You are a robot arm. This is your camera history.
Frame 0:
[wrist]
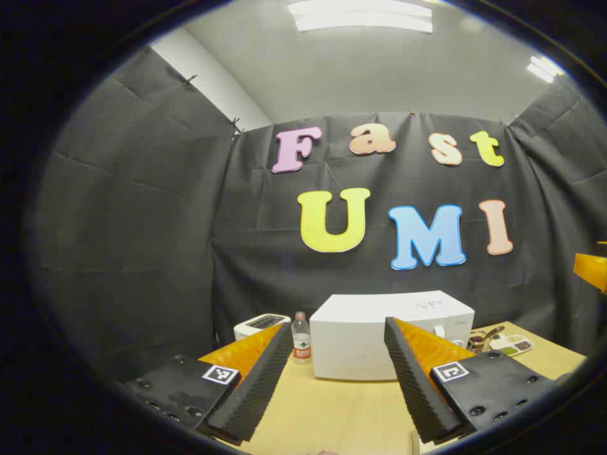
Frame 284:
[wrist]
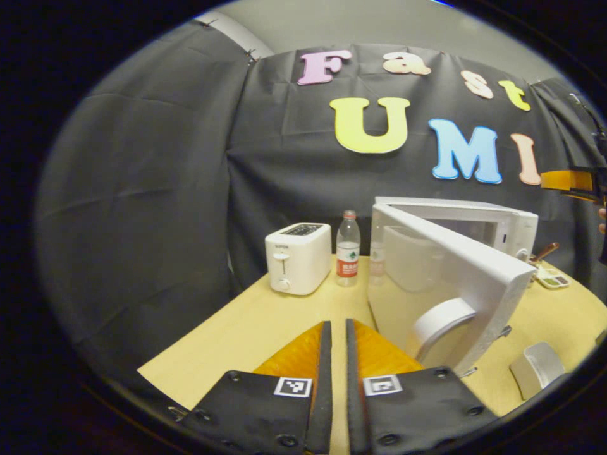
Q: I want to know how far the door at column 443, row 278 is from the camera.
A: 0.124 m.
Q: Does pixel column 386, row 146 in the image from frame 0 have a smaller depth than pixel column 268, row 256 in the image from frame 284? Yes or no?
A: No.
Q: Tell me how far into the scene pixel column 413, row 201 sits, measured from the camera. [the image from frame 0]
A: 0.848 m.
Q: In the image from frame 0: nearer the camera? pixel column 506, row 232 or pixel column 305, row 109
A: Pixel column 506, row 232.
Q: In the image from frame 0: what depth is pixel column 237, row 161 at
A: 1.185 m.
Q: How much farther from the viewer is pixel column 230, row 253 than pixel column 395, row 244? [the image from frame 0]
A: 0.180 m.
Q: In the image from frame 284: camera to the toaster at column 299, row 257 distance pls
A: 0.487 m.
